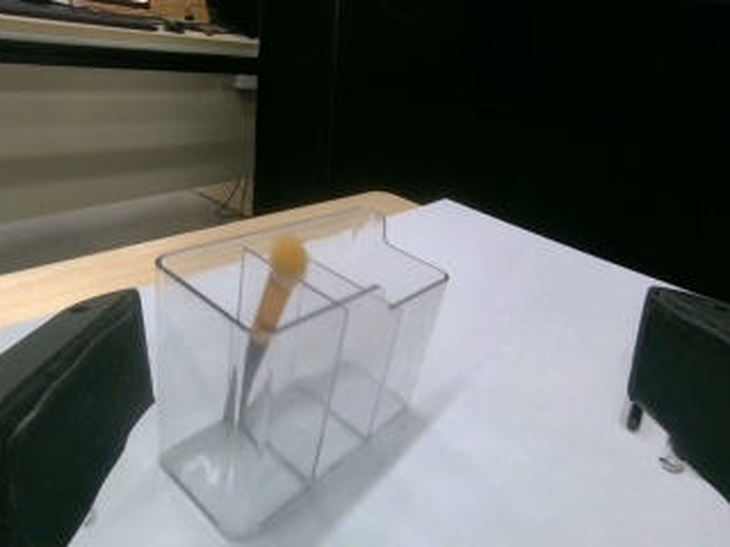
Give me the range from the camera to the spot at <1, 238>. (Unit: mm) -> ~1488 millimetres
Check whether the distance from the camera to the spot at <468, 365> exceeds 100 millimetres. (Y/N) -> Y
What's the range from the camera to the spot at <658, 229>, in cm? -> ~106.4 centimetres
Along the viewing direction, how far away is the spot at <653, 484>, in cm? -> ~27.1 centimetres
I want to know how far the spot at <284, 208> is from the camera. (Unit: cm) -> ~153.7 centimetres
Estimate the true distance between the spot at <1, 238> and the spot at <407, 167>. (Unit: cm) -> ~127.6 centimetres
